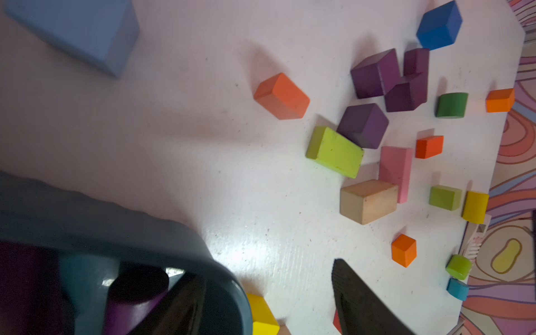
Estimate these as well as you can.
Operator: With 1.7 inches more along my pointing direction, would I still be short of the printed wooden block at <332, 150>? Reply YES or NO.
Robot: YES
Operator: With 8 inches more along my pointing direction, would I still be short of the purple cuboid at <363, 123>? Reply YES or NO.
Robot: NO
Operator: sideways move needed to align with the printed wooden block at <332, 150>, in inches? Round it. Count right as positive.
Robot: +2
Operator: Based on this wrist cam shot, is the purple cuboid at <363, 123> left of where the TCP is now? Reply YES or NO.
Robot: NO
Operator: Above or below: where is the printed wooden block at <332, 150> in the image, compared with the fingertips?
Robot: above
